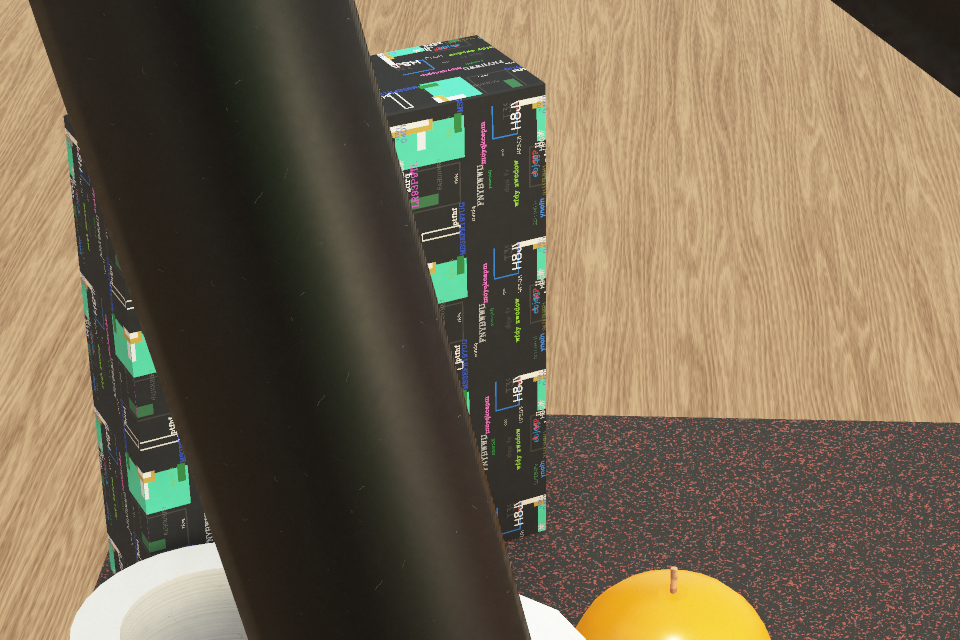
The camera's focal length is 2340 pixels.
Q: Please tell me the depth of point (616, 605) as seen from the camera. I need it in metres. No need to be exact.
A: 0.8
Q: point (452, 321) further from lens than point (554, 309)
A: No
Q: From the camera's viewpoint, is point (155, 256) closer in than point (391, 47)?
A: Yes
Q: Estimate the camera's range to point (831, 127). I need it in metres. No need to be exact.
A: 2.9
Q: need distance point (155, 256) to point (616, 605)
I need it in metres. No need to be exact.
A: 0.3
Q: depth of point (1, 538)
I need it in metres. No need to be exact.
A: 2.1
